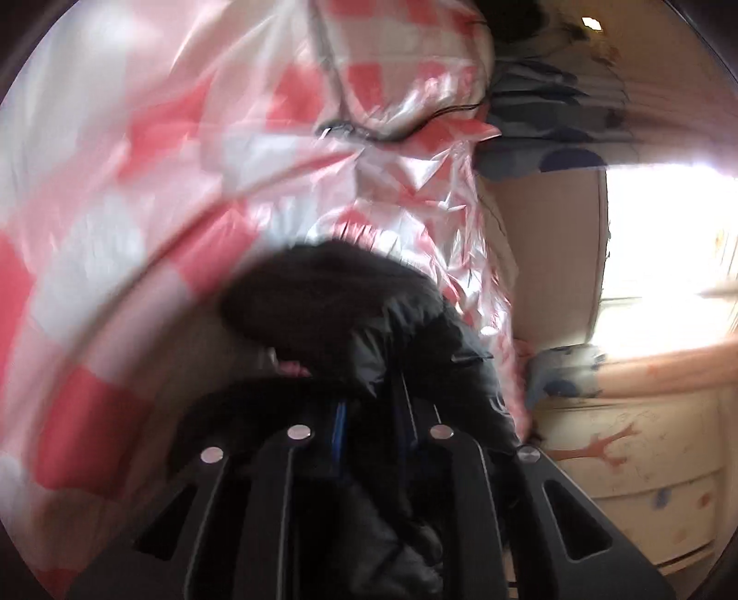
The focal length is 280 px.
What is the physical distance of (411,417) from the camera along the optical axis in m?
0.082

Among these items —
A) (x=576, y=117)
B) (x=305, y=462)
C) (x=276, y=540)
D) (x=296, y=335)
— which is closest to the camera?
(x=276, y=540)

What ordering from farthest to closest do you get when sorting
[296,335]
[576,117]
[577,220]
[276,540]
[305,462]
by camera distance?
[577,220], [576,117], [296,335], [305,462], [276,540]

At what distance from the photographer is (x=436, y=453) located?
0.067 metres

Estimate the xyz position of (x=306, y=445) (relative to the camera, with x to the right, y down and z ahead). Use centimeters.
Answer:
(-1.7, 3.6, 6.8)

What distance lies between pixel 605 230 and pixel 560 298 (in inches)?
14.44

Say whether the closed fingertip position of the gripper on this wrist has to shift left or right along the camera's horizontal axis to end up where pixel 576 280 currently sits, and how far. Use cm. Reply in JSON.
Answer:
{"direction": "right", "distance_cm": 82.1}

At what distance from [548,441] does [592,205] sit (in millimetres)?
1390

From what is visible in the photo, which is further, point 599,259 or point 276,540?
point 599,259

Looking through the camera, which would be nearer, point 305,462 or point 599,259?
point 305,462

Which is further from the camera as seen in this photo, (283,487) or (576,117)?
(576,117)

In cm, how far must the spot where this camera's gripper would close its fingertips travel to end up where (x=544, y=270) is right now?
108.6

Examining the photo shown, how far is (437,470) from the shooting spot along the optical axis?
6.6 cm

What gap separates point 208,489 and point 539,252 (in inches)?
44.66

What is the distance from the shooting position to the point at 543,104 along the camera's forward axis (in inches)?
18.70

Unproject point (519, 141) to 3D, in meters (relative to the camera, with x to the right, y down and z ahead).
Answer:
(0.351, -0.399, 0.512)

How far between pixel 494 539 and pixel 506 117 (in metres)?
0.758

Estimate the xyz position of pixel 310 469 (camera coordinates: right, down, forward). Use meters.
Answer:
(-0.015, 0.039, 0.060)

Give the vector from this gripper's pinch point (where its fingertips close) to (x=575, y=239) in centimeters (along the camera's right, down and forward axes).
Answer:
(74.6, -29.4, 67.8)

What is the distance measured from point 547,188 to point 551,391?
3.169ft

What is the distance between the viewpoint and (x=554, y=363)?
1.116m

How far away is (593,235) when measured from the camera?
0.755 m

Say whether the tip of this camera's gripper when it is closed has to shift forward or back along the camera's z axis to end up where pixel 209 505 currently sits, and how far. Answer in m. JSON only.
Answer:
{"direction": "back", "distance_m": 0.087}

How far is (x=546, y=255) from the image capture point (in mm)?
913

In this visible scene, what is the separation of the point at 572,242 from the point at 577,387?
73.8 centimetres

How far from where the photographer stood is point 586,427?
1274 millimetres

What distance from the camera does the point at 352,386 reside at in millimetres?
100
